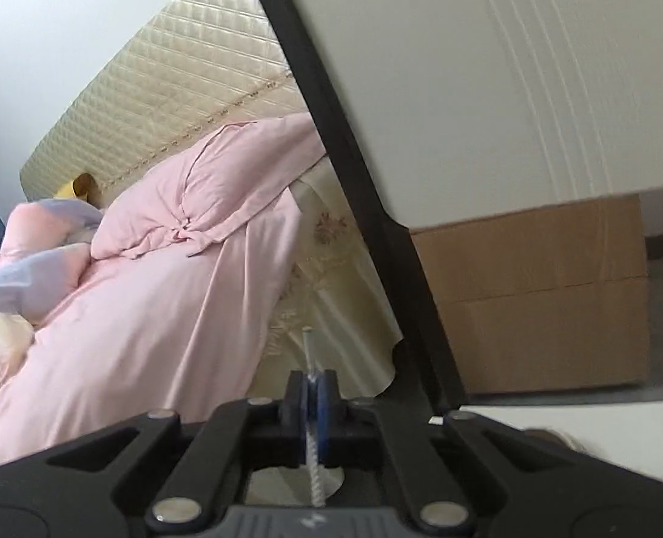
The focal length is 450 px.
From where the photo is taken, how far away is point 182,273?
1.997 ft

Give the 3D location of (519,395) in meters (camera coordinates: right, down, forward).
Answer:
(0.384, 0.255, 0.841)

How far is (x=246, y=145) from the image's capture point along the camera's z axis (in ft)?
2.49

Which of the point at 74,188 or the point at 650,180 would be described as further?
the point at 74,188

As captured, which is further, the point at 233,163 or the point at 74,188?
the point at 74,188

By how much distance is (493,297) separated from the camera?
70.9 cm

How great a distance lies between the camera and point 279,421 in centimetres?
9.9

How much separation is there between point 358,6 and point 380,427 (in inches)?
10.84

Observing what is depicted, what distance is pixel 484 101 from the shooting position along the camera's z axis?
261 millimetres

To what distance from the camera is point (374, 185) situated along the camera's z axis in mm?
336

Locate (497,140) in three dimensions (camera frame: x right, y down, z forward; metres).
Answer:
(0.107, -0.082, 0.270)

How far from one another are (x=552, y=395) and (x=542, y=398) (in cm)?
2.2

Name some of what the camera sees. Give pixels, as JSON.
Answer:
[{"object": "lace", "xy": [315, 474]}]

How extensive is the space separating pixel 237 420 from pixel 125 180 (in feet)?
4.96

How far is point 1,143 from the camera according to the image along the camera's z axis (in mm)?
1915

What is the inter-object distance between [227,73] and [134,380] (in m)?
0.80

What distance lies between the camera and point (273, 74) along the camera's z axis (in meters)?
0.96

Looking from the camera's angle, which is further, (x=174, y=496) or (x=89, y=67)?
(x=89, y=67)
